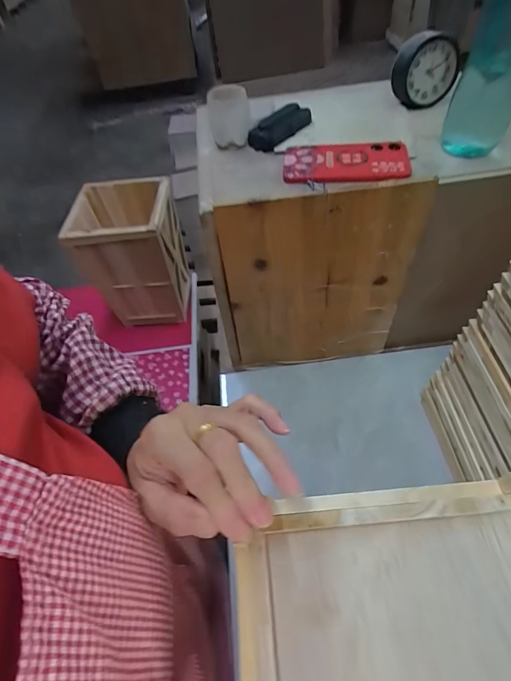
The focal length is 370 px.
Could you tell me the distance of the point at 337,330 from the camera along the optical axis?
669 mm

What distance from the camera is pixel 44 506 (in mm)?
165

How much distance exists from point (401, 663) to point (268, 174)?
1.931 feet

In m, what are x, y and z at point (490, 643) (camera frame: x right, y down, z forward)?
(0.133, 0.172, 0.207)

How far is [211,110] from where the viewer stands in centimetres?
61.9

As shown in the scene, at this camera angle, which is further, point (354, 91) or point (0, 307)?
point (354, 91)

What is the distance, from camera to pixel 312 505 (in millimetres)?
244

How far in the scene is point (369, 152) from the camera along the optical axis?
1.627ft

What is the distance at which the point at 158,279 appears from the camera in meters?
1.021

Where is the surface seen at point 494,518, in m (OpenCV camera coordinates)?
(0.156, 0.116, 0.239)

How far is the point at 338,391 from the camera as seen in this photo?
692mm

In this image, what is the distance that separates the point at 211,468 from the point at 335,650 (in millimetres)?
120

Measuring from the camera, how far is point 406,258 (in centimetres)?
54.6

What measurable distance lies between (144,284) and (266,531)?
89.9cm

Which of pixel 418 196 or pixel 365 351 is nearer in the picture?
pixel 418 196

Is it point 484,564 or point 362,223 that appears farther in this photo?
point 362,223

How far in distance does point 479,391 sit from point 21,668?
21.13 inches

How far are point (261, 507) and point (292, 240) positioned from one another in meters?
0.371

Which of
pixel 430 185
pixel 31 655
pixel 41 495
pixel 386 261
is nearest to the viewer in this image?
pixel 31 655

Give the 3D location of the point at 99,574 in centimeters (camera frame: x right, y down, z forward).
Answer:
(-7.6, 11.4, 17.8)

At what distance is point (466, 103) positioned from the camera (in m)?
0.446

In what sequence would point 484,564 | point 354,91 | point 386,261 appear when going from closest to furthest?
point 484,564 → point 386,261 → point 354,91

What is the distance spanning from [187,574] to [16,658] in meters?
0.374
